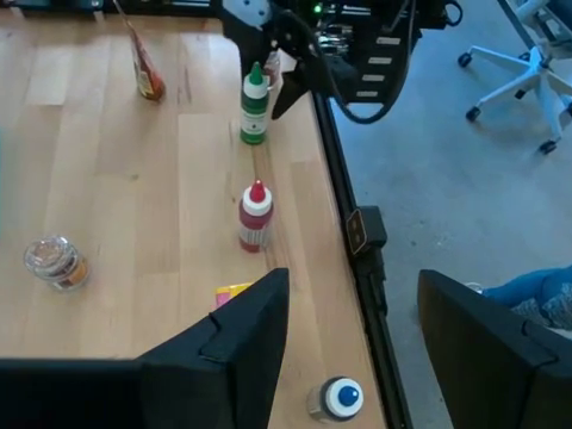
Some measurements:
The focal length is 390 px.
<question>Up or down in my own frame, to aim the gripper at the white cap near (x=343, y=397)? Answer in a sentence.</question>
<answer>For pointing at the white cap near (x=343, y=397), the required vertical shift in the gripper's own frame is down.</answer>
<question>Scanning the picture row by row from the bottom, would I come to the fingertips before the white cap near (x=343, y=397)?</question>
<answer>No.</answer>
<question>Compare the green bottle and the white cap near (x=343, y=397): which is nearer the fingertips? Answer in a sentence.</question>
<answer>When the green bottle and the white cap near (x=343, y=397) are compared by distance to the fingertips, the closer is the white cap.</answer>
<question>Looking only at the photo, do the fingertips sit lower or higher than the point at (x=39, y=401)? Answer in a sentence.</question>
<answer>In the photo, the fingertips appear higher than the point at (x=39, y=401).</answer>
